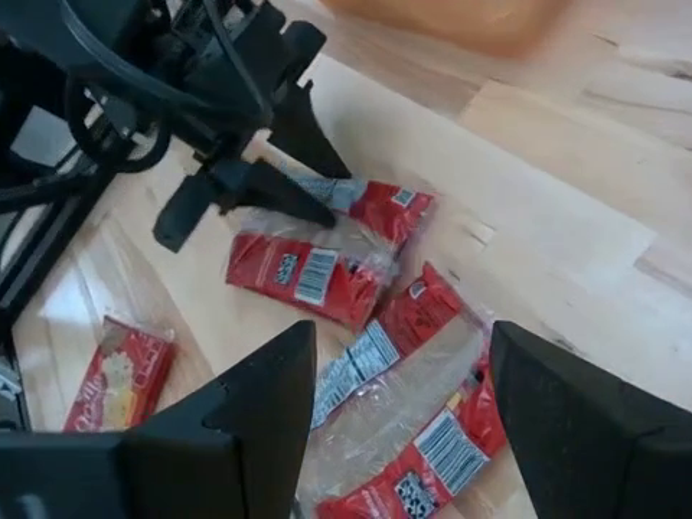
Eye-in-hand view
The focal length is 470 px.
Question: What depth does the camera see point <427, 54> at? (Unit: centimeters) Just the number.
Answer: 37

Question: Q: distance between point <427, 54> and point <237, 104>? (Unit: centimeters) Just the number.
Answer: 18

Question: Q: distance between point <48, 293> and point <332, 157>? (Unit: centimeters) Just the number.
Answer: 47

Question: Report the depth value at point <508, 407>. (Unit: centimeters) Just the number.
Answer: 9

